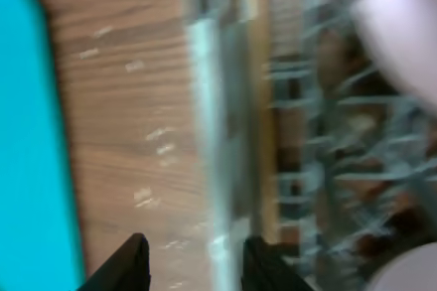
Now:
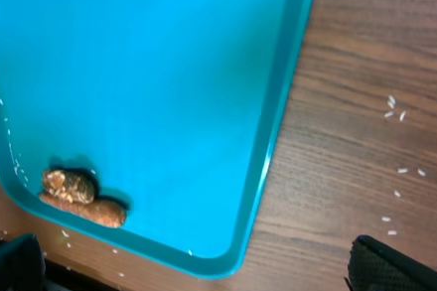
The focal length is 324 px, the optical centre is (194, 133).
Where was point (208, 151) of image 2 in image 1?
[43, 243]
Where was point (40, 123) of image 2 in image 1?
out of view
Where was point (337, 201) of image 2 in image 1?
hidden
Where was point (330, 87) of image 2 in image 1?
[104, 186]
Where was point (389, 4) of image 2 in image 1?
[116, 128]
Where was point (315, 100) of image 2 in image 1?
[98, 197]
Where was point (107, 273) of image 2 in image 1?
out of view
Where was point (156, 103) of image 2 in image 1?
out of view
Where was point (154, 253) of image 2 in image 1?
out of view
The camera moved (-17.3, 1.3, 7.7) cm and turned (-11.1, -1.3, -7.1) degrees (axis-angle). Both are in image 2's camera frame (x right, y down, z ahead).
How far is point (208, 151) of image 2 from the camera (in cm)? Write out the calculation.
In image 1: (43, 243)
Lens distortion: small
Corrected for the turn = (43, 243) rotated by (11.1, 1.3, 7.1) degrees = (50, 158)
Parallax in x = 50 - 208 = -158 px
Pixels from centre = 50 - 194 = -144 px
Depth = (focal length * move right - pixels from centre * move ahead) / parallax = (324 * (-17.3) - (-144) * 7.7) / (-158) = (-5605.2 - (-1108.8)) / (-158) = -4496.4 / (-158) = 28.5 cm
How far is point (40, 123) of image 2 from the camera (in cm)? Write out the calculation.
In image 1: out of view, so can't triangulate
Depth by eye ~ 33.8 cm
